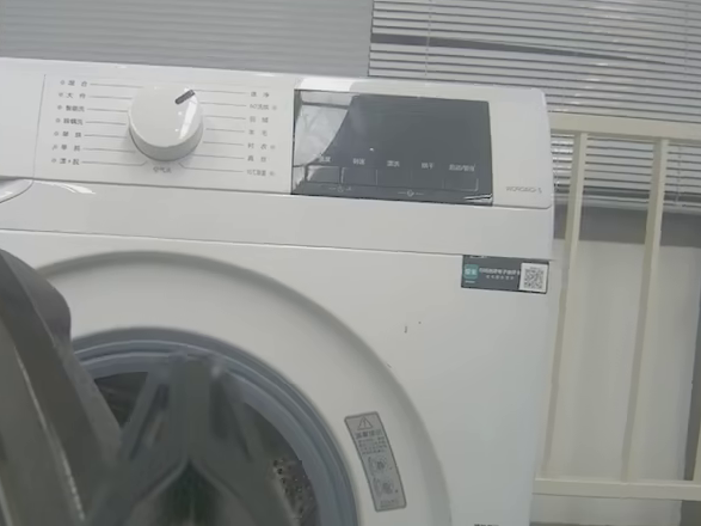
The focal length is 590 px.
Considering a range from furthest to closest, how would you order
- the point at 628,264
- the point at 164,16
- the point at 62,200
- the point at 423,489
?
1. the point at 628,264
2. the point at 164,16
3. the point at 423,489
4. the point at 62,200

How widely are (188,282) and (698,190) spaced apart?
123.9 centimetres

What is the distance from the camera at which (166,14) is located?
1208mm

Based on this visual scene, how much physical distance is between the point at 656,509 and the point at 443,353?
1.319 meters

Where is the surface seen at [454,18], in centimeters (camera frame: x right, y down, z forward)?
(20.9, -50.6, 131.0)

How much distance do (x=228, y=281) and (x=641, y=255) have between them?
1.177 m

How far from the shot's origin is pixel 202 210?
0.434 meters

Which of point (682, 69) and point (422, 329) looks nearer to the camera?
point (422, 329)

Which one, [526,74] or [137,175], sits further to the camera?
[526,74]

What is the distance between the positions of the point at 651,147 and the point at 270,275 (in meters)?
1.079

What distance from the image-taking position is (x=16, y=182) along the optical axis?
40.0 cm

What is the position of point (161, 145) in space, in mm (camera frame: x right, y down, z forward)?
(-135, -85, 414)

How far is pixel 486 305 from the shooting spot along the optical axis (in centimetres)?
48.2

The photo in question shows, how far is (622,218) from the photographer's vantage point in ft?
4.549

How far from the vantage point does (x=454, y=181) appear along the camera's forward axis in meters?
0.484

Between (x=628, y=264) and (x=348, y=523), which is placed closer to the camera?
(x=348, y=523)

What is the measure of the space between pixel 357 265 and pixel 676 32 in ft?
4.046

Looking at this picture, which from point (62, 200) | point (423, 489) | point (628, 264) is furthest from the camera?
point (628, 264)

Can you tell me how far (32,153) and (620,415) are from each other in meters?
1.352

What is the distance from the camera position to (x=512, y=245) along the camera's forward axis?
0.490 m

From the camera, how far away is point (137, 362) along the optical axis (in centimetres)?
42.1

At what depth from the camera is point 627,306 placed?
4.634ft

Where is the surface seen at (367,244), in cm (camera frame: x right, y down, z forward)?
(1.1, -1.3, 46.3)
